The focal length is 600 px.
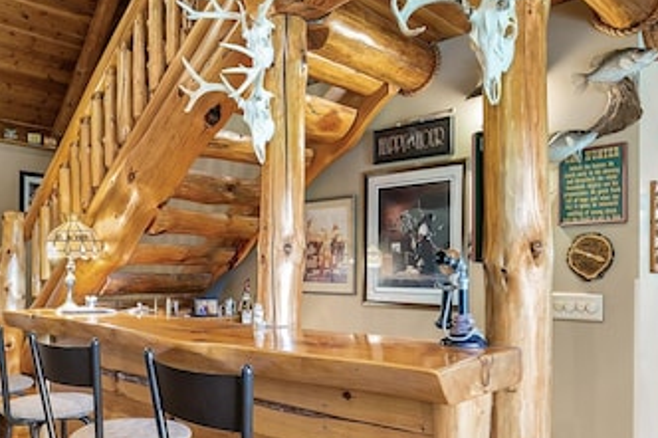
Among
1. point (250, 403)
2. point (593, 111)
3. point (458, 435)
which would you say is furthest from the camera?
point (593, 111)

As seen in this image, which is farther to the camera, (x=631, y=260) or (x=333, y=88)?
(x=333, y=88)

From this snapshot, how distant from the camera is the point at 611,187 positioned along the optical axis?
288 cm

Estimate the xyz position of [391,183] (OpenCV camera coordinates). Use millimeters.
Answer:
(362, -201, 3728)

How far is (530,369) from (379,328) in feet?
6.39

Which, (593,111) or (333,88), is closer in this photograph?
(593,111)

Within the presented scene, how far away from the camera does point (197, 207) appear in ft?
13.0

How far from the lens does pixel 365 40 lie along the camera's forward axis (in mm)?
3157

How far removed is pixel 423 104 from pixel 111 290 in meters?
2.39

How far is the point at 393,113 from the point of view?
3.76 metres

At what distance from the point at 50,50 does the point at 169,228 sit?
2.68 meters

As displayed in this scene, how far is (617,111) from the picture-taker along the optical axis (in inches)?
113

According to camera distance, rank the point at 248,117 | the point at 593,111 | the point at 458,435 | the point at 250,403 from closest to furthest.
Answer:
1. the point at 250,403
2. the point at 458,435
3. the point at 248,117
4. the point at 593,111

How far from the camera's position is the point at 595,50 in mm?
2973

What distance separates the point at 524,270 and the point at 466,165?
63.8 inches

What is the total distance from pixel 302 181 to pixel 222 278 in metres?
2.33

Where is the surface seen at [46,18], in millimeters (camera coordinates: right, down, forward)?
(-2421, -1695, 5130)

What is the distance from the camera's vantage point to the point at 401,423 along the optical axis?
5.43ft

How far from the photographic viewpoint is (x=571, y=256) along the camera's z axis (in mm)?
2941

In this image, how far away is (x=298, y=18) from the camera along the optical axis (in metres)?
2.76

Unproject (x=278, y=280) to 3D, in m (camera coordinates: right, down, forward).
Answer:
(-0.22, 0.27, 2.57)

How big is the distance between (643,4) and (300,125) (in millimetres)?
1531
